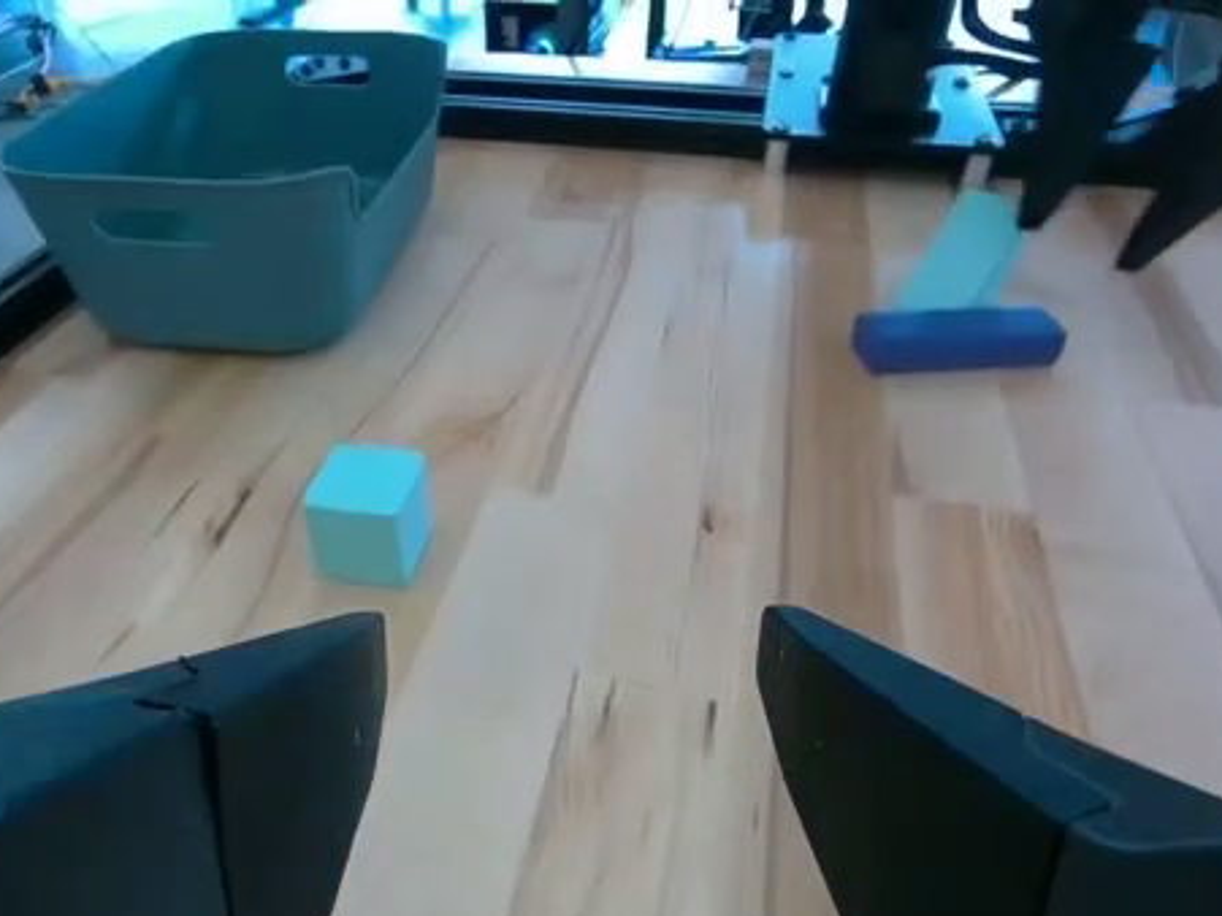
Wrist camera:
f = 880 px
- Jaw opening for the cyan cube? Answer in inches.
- The cyan cube is roughly 1.5 inches across.
